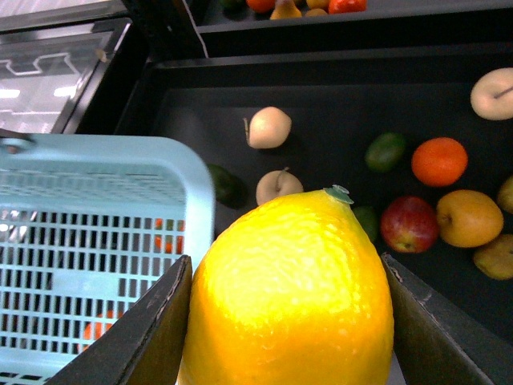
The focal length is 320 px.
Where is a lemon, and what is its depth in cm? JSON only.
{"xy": [290, 289], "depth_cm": 7.4}
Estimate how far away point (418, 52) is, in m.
0.57
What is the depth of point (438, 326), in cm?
6.8
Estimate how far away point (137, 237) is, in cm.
39.9
